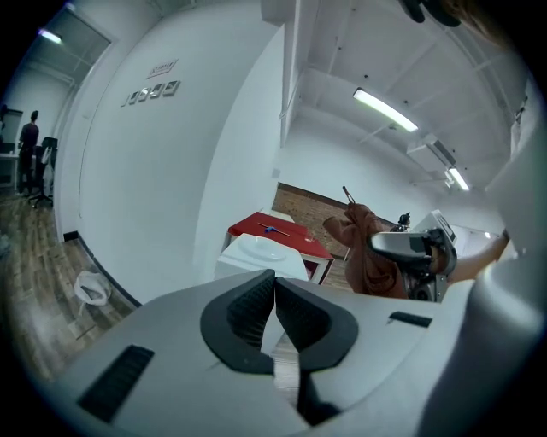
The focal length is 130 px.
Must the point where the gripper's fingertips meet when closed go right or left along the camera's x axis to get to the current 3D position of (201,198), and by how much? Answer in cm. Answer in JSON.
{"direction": "left", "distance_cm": 28.1}

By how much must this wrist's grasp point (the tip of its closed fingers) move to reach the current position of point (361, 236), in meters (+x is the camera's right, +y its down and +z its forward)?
(0.097, -0.026, 0.027)

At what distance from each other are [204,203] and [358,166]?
335.0 cm

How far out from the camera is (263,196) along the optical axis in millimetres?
2236

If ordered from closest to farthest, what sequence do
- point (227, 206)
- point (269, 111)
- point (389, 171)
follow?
point (227, 206), point (269, 111), point (389, 171)

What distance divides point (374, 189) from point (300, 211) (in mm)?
1971

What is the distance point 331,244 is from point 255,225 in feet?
8.150

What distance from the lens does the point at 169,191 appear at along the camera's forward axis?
1.478ft

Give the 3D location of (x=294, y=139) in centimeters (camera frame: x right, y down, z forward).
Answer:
(46.7, -169.4, 265.2)

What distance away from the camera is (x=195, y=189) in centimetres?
44.6

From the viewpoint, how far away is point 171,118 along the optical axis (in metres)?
0.412

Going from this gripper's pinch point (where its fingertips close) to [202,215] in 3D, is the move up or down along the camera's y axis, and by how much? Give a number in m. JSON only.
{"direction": "up", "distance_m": 0.049}

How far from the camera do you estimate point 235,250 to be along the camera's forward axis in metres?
0.396

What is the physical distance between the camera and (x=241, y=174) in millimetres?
805

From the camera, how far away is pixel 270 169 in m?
2.066

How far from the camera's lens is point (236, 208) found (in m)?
0.930

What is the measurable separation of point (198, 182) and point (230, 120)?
0.278 meters

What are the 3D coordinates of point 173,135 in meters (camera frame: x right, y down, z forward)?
(-0.431, -0.343, 0.423)

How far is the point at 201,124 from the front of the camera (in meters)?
0.416

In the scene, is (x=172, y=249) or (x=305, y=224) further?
(x=305, y=224)

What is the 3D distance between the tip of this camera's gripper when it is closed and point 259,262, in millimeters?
279

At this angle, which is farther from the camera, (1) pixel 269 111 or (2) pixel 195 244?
(1) pixel 269 111

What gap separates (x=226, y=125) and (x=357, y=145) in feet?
11.050

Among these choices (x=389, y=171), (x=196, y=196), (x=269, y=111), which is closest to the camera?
(x=196, y=196)

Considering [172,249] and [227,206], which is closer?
[172,249]

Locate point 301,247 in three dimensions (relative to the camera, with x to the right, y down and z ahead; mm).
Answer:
(216, 256, 980)

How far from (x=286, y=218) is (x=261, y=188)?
0.793 metres
